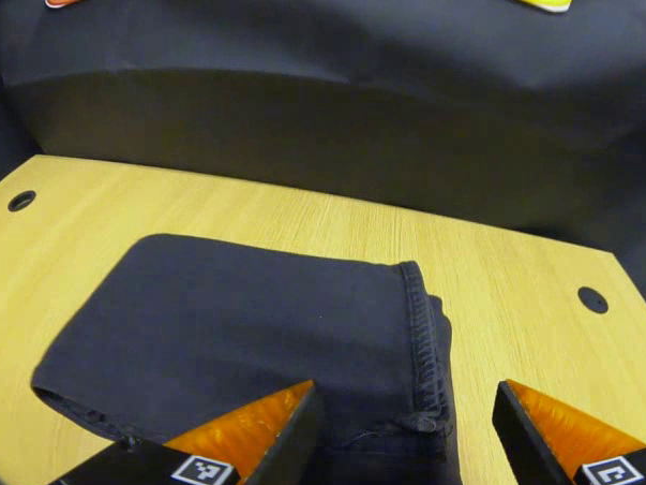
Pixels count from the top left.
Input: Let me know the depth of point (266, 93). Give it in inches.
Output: Approx. 14.5 in.
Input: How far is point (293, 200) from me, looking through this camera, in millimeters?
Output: Approx. 468 mm.
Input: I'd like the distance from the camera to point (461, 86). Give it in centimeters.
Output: Approx. 33.4 cm.
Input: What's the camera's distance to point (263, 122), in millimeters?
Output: Approx. 400 mm.
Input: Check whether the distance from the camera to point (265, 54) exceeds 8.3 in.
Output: Yep.
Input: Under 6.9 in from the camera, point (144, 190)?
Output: Nope.
